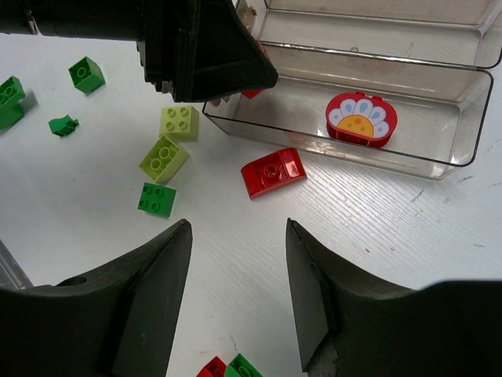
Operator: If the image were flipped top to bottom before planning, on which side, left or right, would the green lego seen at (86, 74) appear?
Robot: left
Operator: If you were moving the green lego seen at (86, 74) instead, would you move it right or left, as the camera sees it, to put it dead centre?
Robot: right
